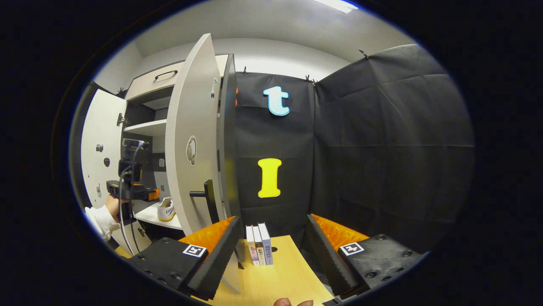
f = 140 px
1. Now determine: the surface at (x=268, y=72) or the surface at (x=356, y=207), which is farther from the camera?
surface at (x=268, y=72)
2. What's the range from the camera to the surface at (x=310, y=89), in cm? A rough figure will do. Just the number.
112
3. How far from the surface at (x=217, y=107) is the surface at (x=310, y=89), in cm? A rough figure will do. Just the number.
103
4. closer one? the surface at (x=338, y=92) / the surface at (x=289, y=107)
surface at (x=338, y=92)
